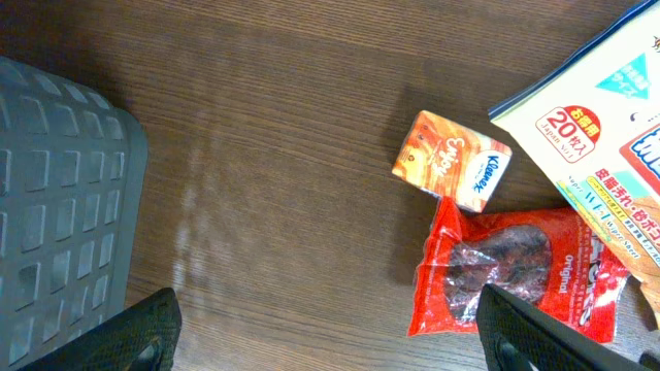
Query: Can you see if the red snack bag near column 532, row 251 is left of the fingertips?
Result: no
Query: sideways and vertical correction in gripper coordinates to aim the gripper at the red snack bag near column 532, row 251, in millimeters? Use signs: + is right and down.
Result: 149, 78
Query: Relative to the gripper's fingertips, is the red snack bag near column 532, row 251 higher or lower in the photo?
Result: higher
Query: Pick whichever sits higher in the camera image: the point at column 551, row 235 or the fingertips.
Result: the point at column 551, row 235
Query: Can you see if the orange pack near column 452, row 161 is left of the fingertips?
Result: no
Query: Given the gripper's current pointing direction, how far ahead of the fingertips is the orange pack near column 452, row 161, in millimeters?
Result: 162
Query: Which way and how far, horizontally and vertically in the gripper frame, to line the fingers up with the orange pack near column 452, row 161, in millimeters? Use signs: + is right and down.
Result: 91, 21
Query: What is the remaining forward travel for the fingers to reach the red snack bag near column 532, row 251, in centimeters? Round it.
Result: 13
